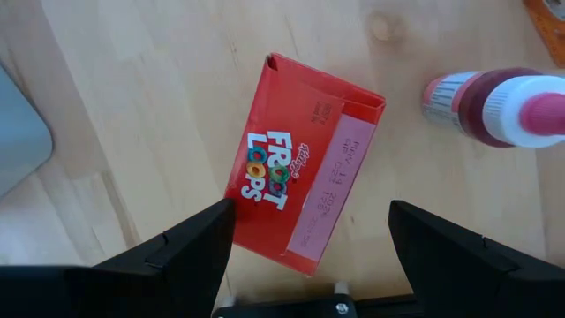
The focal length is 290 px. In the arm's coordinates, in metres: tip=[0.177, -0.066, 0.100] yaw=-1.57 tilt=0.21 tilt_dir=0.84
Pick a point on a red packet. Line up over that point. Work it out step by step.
Red packet: pixel (314, 114)
Going straight down, the gripper lands at: (311, 211)
Gap right in the image ≈ 0.001 m
Gap up in the image ≈ 0.037 m
Image right, in the arm's axes = (cos(yaw), sin(yaw)) = (cos(-1.57), sin(-1.57)) = (0.001, -1.000)
Image up, in the arm's axes = (-sin(yaw), cos(yaw)) = (1.000, 0.001)
Move = gap right × image right + gap up × image up = 0.001 × (0.001, -1.000) + 0.037 × (1.000, 0.001) = (0.037, -0.001) m
New position = tip + move = (0.177, -0.066) + (0.037, -0.001) = (0.214, -0.067) m
Length of the move = √(0.037² + (-0.001)²) = 0.037 m
Lined up already (within 0.02 m)? 0.037 ≥ 0.02, so no
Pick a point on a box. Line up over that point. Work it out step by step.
Box: pixel (544, 18)
Going straight down, the gripper lands at: (311, 211)
Gap right in the image ≈ 0.127 m
Gap up in the image ≈ 0.087 m
Image right, in the arm's axes = (cos(yaw), sin(yaw)) = (cos(-1.57), sin(-1.57)) = (0.001, -1.000)
Image up, in the arm's axes = (-sin(yaw), cos(yaw)) = (1.000, 0.001)
Move = gap right × image right + gap up × image up = 0.127 × (0.001, -1.000) + 0.087 × (1.000, 0.001) = (0.087, -0.127) m
New position = tip + move = (0.177, -0.066) + (0.087, -0.127) = (0.264, -0.193) m
Length of the move = √(0.087² + (-0.127)²) = 0.154 m
Lined up already (within 0.02 m)? 0.154 ≥ 0.02, so no
